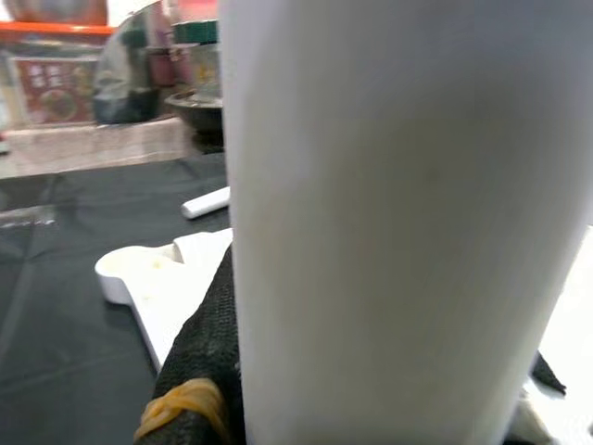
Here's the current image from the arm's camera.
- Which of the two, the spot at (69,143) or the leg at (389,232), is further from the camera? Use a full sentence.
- Comparing the leg at (389,232) and the spot at (69,143), the more distant object is the spot at (69,143).
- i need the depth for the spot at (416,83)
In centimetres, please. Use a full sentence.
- The spot at (416,83) is at a depth of 4.5 centimetres.
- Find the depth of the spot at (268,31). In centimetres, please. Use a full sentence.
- Looking through the camera, the spot at (268,31) is about 4.6 centimetres away.
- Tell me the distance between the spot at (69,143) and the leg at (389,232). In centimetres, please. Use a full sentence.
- The direct distance between the spot at (69,143) and the leg at (389,232) works out to 123.1 centimetres.
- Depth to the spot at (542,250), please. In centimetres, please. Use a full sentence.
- The estimated depth of the spot at (542,250) from the camera is 5.2 centimetres.
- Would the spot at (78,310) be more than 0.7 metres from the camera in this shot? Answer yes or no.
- no
